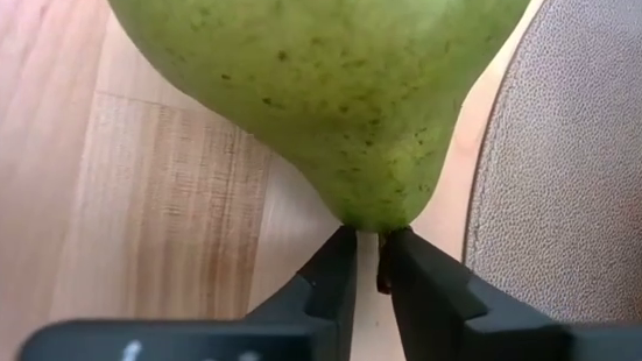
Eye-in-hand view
How far off is the spot at x=162, y=249 from whoever took this picture, in centimeters?
Answer:
10.0
Which of these two is further from the camera: the spot at x=428, y=160, the spot at x=86, y=86?
Answer:
spot at x=86, y=86
From where the camera is, is the spot at x=111, y=204 the more distant one compared to the spot at x=628, y=23? Yes or no?
Answer:
no
